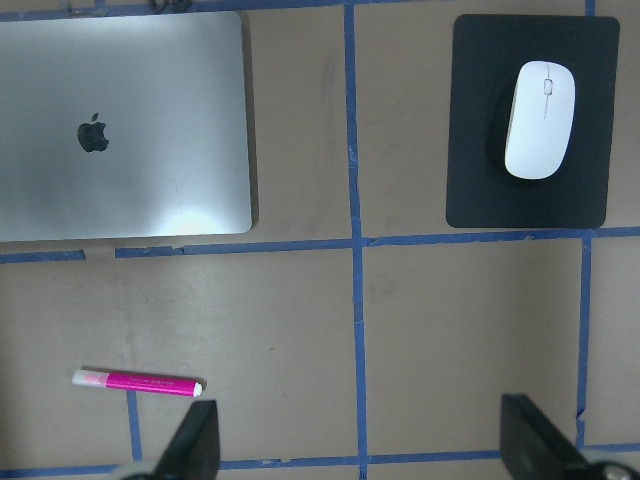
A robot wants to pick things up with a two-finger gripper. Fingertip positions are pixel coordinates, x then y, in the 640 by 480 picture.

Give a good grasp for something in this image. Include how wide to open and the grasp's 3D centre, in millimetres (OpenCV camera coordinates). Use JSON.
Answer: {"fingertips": [[494, 117], [574, 126]], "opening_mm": 80, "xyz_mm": [211, -117, 460]}

